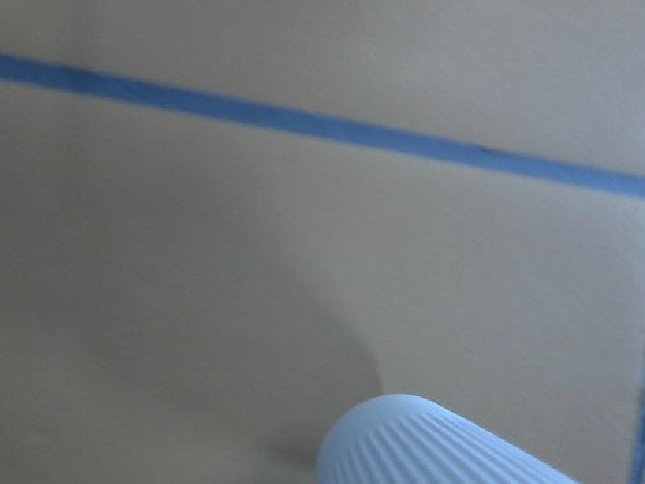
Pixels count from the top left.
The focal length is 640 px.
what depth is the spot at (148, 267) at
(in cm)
About 24.0 cm

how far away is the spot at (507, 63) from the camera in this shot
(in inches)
About 11.1 in

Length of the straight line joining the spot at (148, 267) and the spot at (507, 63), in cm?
About 17.4 cm

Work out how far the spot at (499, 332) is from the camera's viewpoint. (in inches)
About 10.9 in

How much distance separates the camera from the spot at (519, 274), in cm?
About 28.0 cm

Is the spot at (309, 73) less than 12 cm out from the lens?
No

